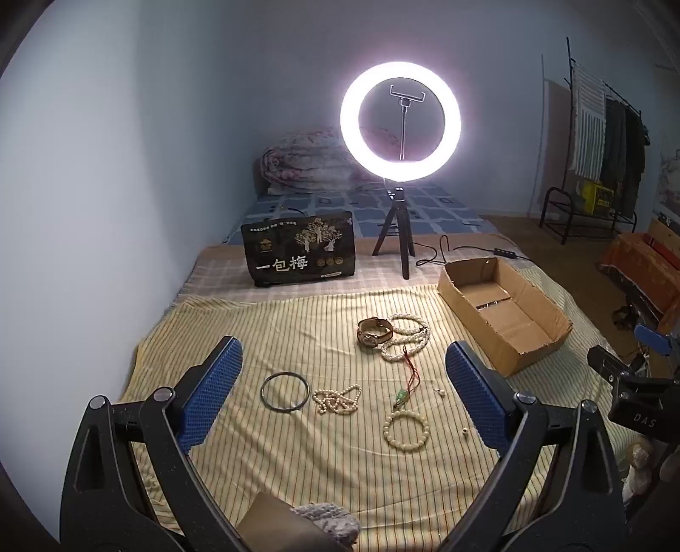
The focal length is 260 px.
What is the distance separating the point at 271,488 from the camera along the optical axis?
215mm

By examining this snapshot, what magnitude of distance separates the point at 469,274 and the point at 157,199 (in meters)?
0.71

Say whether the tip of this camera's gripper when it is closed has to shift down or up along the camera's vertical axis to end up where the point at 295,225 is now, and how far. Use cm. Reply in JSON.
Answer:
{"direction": "up", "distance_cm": 12.3}

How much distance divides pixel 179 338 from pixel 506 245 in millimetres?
919

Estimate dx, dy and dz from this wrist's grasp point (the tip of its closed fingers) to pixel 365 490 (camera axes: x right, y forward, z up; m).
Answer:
(0.028, 0.087, -0.218)

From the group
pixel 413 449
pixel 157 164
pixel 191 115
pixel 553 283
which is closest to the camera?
pixel 413 449

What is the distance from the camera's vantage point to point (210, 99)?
0.67 m

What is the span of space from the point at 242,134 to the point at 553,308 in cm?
125.3

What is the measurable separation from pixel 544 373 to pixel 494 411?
1.340 ft

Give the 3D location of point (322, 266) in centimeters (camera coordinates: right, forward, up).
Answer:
(-4.0, 57.5, 0.4)

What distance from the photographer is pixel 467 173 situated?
1.75m

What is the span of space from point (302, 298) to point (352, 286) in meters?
0.11

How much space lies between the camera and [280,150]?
3.777 feet

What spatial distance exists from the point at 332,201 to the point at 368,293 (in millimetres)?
702

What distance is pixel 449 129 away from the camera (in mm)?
465

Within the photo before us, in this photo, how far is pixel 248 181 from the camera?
44.62 inches

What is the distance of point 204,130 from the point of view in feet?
2.16

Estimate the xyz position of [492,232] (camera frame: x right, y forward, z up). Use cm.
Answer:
(55.3, 83.4, 13.0)

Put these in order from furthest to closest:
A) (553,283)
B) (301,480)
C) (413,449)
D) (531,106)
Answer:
1. (531,106)
2. (553,283)
3. (413,449)
4. (301,480)

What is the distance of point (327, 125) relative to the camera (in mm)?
1471

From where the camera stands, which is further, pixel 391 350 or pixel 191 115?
pixel 191 115

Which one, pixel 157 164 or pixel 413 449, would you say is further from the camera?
pixel 157 164

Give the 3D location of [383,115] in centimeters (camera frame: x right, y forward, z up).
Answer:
(27.6, 148.5, 99.6)

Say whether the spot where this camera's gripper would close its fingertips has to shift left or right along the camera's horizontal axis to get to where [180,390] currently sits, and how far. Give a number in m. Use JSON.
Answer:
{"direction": "left", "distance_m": 0.053}

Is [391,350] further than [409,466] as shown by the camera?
Yes

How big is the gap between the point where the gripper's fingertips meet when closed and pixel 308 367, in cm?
28.1

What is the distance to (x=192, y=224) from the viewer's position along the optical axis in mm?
639
